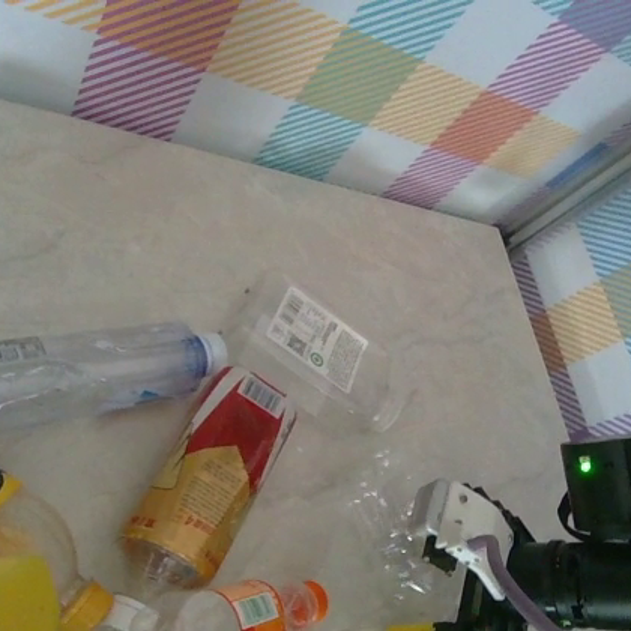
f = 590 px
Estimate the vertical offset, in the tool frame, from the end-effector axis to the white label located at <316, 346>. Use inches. 5.0 inches down
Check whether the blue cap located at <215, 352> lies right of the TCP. no
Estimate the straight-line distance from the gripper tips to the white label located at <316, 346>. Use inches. around 15.4 inches
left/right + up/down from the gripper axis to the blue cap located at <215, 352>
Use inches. 3.7 inches left, 4.4 inches down
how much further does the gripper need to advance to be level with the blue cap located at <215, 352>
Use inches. around 12.8 inches
